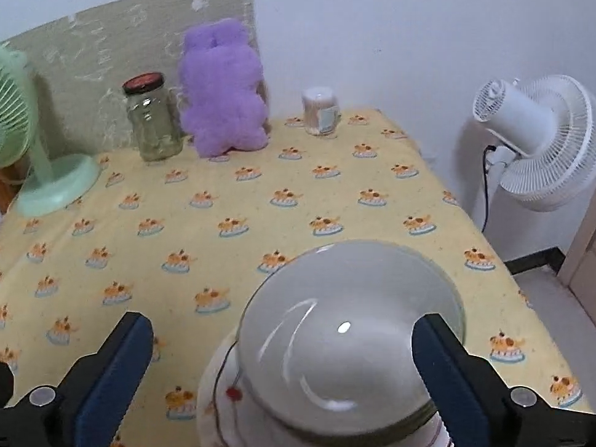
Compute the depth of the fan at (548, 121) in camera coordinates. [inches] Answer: Around 22.2 inches
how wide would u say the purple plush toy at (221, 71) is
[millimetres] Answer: Around 121 millimetres
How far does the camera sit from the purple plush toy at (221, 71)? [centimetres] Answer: Around 55.2 centimetres
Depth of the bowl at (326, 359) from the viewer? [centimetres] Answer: Around 22.0 centimetres
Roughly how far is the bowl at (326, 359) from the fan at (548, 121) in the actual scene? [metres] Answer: Around 0.642 metres
